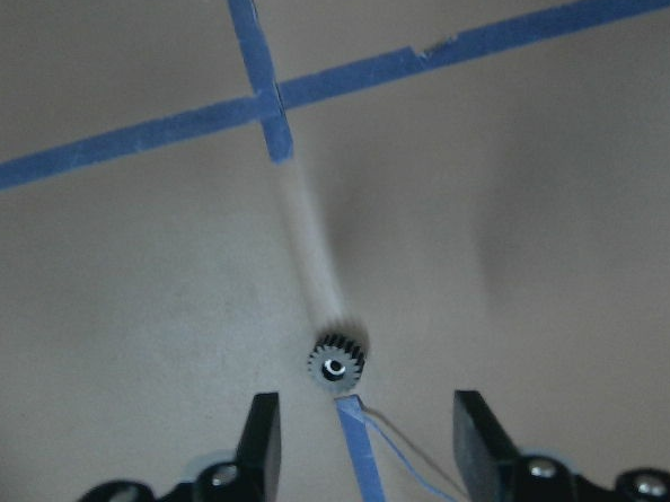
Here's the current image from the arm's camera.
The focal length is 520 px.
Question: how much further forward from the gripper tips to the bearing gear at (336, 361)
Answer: Roughly 5.6 centimetres.

